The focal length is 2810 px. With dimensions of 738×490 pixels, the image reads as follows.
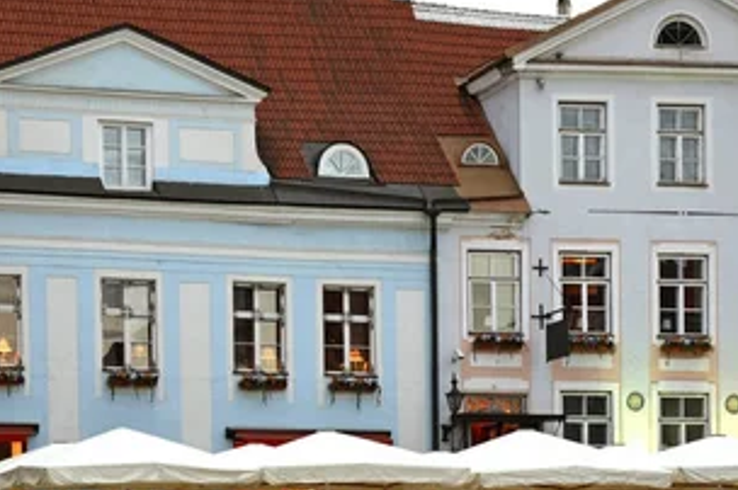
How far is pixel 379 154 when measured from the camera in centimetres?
5016

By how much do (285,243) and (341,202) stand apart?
1.21 meters

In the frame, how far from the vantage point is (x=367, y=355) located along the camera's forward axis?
48.8 metres

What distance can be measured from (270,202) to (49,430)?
550 cm

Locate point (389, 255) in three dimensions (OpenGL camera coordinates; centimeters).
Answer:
(36, -19, -4900)

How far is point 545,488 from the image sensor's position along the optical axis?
4100 cm

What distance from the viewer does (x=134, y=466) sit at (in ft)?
122

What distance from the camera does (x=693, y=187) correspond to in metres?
50.8

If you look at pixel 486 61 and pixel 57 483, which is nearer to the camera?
pixel 57 483

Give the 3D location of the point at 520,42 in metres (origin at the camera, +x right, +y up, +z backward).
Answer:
(2.90, 3.87, -53.63)

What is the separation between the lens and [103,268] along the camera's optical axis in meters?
47.2

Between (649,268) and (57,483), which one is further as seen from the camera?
(649,268)

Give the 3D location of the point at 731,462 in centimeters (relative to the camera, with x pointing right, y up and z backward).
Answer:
(513, -307, -3963)

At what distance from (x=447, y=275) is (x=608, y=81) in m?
4.70

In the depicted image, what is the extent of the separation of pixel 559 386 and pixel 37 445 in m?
9.46

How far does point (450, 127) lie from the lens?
5145cm

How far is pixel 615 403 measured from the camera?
164ft

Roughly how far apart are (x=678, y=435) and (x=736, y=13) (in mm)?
7778

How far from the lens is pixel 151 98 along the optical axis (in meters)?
47.9

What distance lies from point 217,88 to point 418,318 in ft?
17.5
